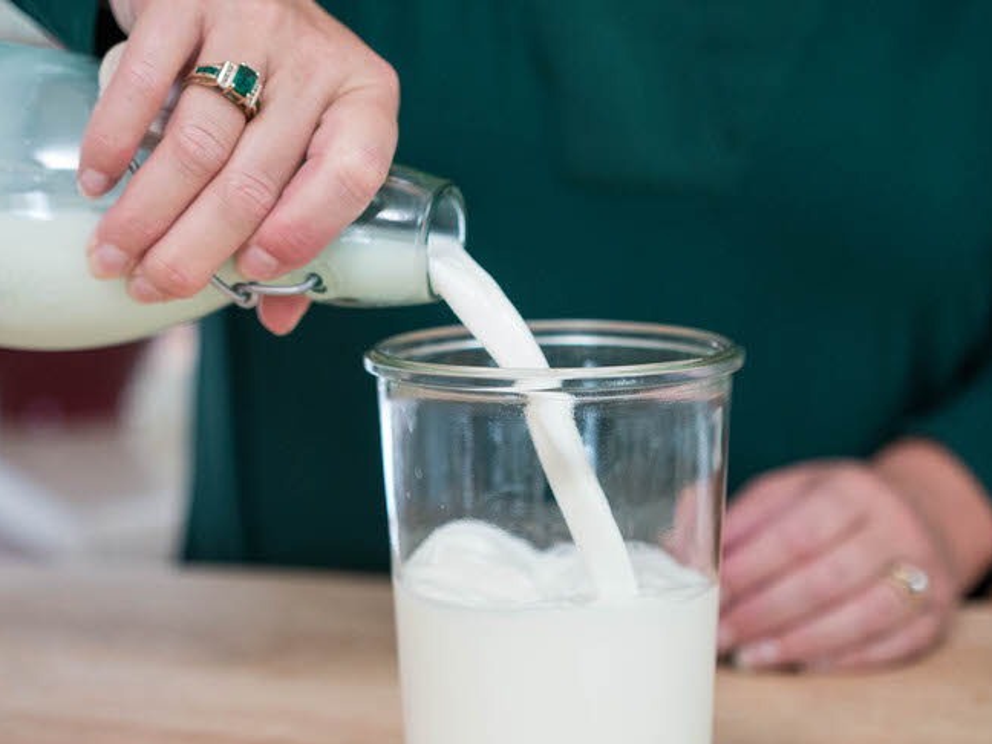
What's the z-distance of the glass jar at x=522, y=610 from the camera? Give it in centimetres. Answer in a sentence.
The camera is separated from the glass jar at x=522, y=610 by 54.3 centimetres.
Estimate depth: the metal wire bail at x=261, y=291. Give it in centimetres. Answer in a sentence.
The metal wire bail at x=261, y=291 lies at roughly 58.8 centimetres from the camera.
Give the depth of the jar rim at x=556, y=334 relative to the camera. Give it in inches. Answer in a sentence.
The z-distance from the camera to the jar rim at x=556, y=334 is 24.4 inches.
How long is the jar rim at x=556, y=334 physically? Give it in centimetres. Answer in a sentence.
The estimated length of the jar rim at x=556, y=334 is 10.7 centimetres.
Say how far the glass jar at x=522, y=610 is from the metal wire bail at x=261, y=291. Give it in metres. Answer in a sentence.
The estimated distance from the metal wire bail at x=261, y=291 to the glass jar at x=522, y=610 is 0.121 metres.
